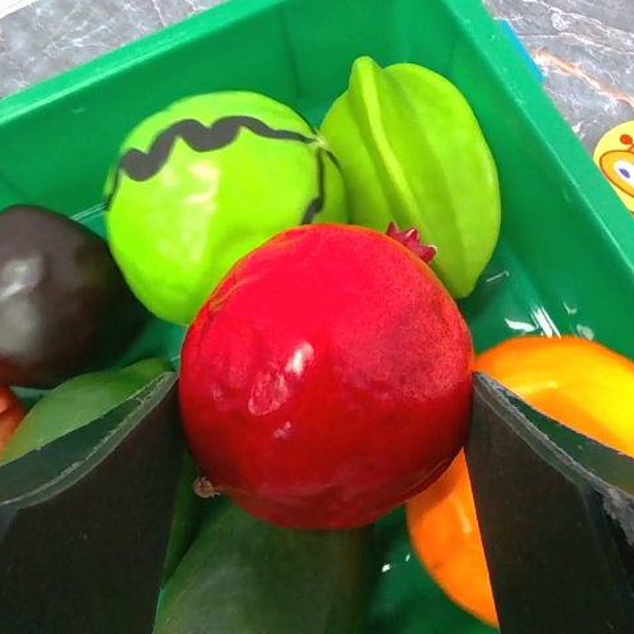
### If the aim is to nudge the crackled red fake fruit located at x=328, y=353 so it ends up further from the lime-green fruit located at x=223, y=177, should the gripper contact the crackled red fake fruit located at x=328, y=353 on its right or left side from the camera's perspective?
left

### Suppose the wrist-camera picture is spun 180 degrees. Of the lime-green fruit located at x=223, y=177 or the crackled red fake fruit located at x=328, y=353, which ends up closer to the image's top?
the crackled red fake fruit

